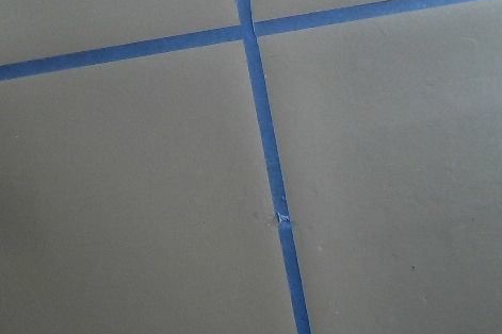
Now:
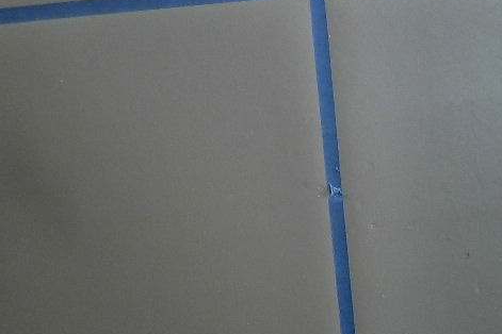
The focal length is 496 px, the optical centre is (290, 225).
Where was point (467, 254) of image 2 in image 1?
[412, 267]
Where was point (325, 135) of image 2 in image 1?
[269, 168]
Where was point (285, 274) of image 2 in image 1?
[243, 300]
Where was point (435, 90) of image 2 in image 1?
[368, 118]
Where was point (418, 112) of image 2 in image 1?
[354, 139]
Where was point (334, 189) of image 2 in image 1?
[282, 217]
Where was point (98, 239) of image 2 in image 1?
[64, 282]
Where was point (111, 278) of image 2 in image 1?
[79, 317]
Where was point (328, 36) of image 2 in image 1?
[264, 76]
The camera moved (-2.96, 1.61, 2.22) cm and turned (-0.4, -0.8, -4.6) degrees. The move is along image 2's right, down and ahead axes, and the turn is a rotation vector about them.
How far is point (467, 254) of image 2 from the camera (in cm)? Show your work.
Match in image 1: (412, 267)
Lens distortion: small
Corrected for the turn = (412, 267) rotated by (0.4, 0.8, 4.6) degrees = (416, 274)
Shift in x = 416 - 467 = -51 px
Pixels from centre = 416 - 290 = 126 px
Depth = (focal length · move right - pixels from centre · move ahead) / shift = (496 · (-2.96) - 126 · 2.22) / (-51) = (-1468.16 - 279.72) / (-51) = -1747.88 / (-51) = 34.3 cm
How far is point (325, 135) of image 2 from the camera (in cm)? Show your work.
Match in image 1: (269, 168)
Lens distortion: small
Corrected for the turn = (269, 168) rotated by (0.4, 0.8, 4.6) degrees = (281, 163)
Shift in x = 281 - 325 = -44 px
Pixels from centre = 281 - 290 = -9 px
Depth = (focal length · move right - pixels from centre · move ahead) / shift = (496 · (-2.96) - (-9) · 2.22) / (-44) = (-1468.16 - (-19.98)) / (-44) = -1448.18 / (-44) = 32.9 cm
